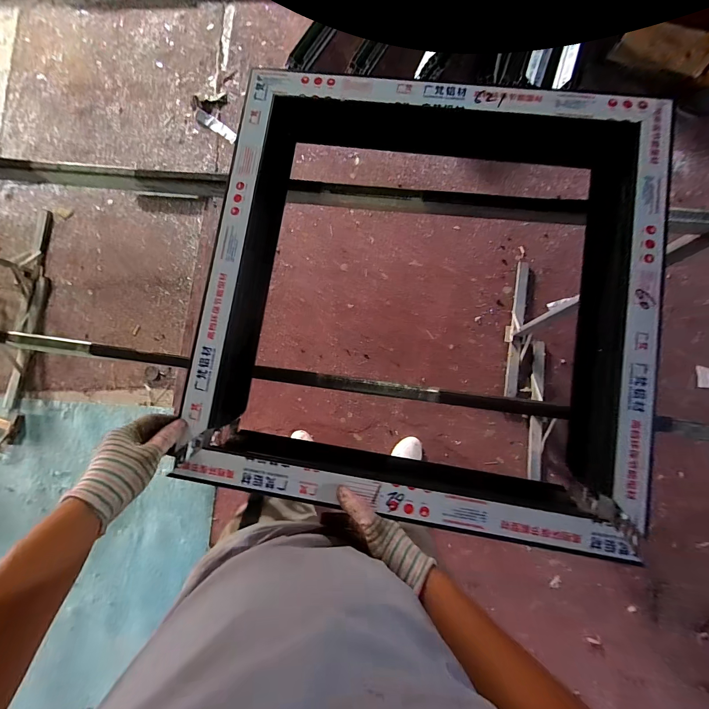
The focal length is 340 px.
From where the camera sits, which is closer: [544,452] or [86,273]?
[544,452]

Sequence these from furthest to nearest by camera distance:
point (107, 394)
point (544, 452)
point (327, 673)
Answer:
point (107, 394) → point (544, 452) → point (327, 673)

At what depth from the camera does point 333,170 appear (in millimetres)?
1599

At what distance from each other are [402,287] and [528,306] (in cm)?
57.1

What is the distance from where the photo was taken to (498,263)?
1.511m

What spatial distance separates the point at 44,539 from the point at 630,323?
70.8 cm

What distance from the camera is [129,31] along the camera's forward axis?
1830 mm

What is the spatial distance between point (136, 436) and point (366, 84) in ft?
1.977

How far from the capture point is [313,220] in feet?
5.101

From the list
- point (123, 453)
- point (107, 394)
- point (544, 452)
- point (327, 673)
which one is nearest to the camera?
point (327, 673)

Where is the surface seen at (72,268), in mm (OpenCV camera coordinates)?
(-1375, -417, 1647)

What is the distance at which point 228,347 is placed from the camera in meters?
0.492

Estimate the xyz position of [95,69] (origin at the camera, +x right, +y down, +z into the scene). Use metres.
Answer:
(-1.376, -1.511, 1.796)

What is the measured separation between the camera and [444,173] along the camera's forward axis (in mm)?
1585

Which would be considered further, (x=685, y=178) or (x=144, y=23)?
(x=144, y=23)

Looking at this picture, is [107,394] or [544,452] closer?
[544,452]

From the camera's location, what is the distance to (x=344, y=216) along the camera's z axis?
1.564 m

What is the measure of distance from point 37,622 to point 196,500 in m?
1.261

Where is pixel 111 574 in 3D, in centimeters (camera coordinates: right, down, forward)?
(-102.7, 92.7, 142.7)

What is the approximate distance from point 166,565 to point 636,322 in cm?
179.9

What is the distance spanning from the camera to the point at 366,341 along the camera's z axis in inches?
57.88

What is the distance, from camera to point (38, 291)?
1619 millimetres

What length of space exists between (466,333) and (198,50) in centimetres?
201.5
